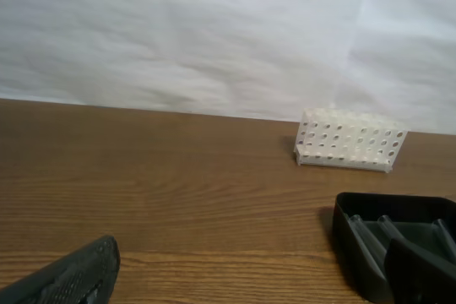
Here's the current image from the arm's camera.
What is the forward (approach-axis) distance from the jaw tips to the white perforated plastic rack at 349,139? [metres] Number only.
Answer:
0.376
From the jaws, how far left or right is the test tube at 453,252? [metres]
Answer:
0.254 to the right
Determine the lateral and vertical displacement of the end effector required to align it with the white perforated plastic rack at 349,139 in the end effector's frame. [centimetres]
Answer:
16.3 to the right; 11.8 down
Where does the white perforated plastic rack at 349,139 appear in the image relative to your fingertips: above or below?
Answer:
above
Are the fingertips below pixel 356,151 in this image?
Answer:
yes
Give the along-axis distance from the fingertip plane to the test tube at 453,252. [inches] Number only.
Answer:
7.4
